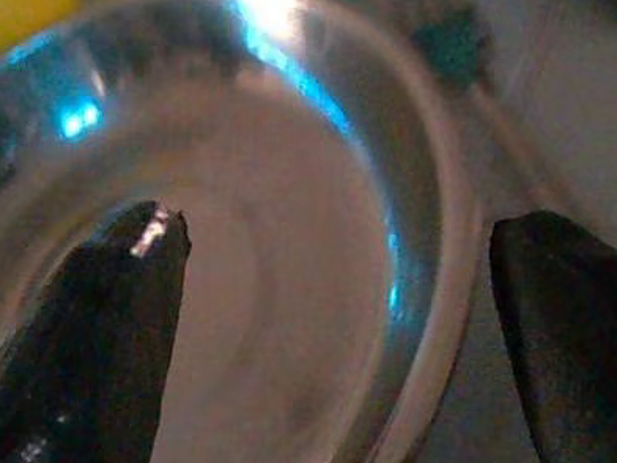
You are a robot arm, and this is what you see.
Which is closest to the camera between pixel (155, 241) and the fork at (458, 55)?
pixel (155, 241)
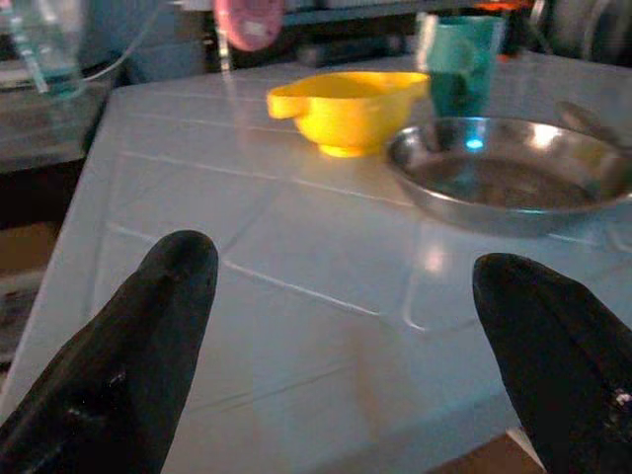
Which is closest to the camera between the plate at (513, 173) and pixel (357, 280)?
pixel (357, 280)
